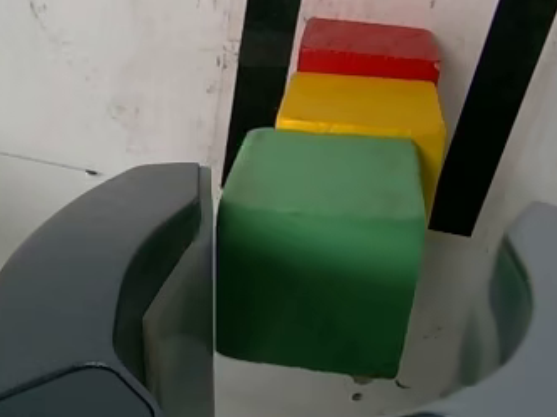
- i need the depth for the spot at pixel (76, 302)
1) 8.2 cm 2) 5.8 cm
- 1) 8.2 cm
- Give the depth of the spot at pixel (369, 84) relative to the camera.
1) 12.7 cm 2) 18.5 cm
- 2) 18.5 cm
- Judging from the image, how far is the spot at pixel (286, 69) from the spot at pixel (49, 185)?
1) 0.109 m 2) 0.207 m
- 1) 0.109 m
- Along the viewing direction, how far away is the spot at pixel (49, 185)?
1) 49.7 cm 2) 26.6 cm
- 2) 26.6 cm
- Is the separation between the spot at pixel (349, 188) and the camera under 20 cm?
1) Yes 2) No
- 1) Yes
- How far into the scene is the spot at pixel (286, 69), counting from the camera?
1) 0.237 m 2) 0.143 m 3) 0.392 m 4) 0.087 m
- 1) 0.237 m
